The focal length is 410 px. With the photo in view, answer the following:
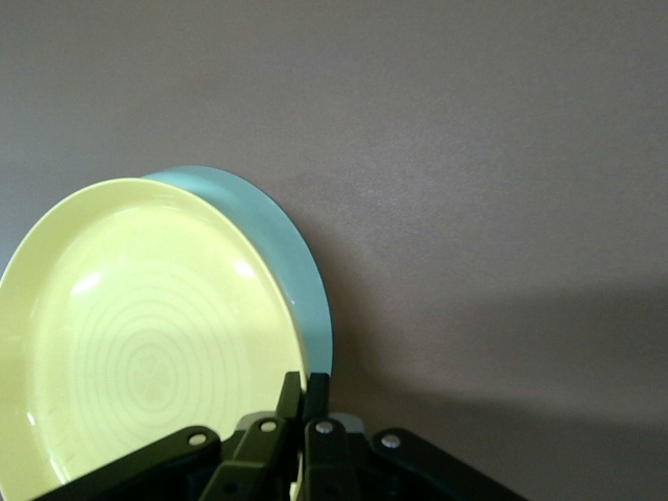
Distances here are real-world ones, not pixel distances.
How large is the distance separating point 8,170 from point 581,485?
1.274 ft

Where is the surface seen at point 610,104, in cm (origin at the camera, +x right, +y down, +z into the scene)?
(10.1, -5.4, 14.7)

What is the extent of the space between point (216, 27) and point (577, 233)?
0.204 meters

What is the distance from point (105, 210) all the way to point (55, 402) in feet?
0.369

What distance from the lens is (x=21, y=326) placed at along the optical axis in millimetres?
214

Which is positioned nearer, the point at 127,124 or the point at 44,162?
the point at 127,124

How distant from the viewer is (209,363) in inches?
7.50

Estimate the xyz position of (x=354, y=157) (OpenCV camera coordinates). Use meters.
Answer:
(0.008, -0.044, 0.186)

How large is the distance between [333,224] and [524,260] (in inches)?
3.29

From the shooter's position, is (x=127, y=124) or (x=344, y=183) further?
(x=127, y=124)

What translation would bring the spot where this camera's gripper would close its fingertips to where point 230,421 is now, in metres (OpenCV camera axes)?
(-0.038, 0.017, 0.019)

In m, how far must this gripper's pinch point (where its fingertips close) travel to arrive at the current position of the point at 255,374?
0.030

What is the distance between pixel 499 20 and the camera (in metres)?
0.162

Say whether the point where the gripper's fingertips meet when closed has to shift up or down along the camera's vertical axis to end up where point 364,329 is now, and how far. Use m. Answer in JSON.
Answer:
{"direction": "up", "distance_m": 0.025}

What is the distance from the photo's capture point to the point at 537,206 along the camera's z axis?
157mm

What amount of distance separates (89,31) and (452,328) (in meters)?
0.284

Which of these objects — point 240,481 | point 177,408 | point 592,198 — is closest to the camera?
point 240,481

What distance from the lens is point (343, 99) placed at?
188mm

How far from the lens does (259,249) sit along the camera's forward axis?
178 millimetres

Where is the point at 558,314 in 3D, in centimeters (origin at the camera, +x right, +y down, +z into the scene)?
(8.5, 2.4, 15.4)

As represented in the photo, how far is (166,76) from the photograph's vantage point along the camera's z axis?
231 millimetres

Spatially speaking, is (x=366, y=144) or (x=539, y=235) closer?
(x=539, y=235)

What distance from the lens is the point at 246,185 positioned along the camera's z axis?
0.206 m

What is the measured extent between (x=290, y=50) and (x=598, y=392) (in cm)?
20.0

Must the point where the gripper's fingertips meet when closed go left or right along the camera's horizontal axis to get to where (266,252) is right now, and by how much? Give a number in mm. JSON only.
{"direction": "left", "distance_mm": 21}

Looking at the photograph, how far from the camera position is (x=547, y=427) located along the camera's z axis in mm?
155

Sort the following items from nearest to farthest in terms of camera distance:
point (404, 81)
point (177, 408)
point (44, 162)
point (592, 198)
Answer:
point (592, 198)
point (404, 81)
point (177, 408)
point (44, 162)
